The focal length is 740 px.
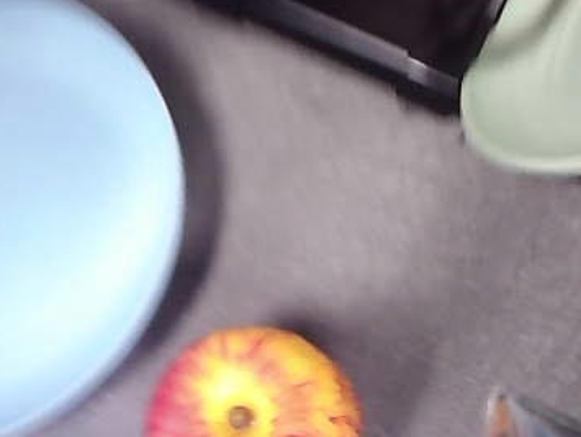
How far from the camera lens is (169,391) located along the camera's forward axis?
9.08 inches

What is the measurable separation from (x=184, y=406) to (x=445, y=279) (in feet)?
0.396

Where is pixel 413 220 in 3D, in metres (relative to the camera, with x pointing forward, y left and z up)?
(0.302, -0.049, -0.001)

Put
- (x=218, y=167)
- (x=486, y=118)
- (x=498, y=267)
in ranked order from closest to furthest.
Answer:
(x=486, y=118)
(x=498, y=267)
(x=218, y=167)

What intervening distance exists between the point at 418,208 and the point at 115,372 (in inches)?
5.53

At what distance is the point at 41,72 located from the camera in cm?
33.4

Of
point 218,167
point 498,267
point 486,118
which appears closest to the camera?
point 486,118

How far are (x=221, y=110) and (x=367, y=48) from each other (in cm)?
6.8

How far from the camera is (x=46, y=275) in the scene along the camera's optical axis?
0.988 feet

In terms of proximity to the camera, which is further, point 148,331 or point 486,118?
point 148,331

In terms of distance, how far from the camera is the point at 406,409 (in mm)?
280

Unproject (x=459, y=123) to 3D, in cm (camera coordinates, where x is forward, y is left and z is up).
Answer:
(31.3, -6.9, 3.9)

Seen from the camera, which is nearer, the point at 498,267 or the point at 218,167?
the point at 498,267

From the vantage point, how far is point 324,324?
0.292 meters

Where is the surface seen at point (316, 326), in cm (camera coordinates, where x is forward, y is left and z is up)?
(29.3, -1.0, -4.3)

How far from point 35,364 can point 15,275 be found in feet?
0.131

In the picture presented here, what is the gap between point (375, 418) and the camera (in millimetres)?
280

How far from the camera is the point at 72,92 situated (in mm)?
327

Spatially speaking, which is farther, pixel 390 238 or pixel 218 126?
pixel 218 126

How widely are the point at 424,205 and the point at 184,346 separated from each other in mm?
113

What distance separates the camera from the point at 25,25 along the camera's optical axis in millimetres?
341

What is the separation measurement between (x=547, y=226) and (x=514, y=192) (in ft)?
0.060

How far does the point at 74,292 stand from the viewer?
0.297 meters
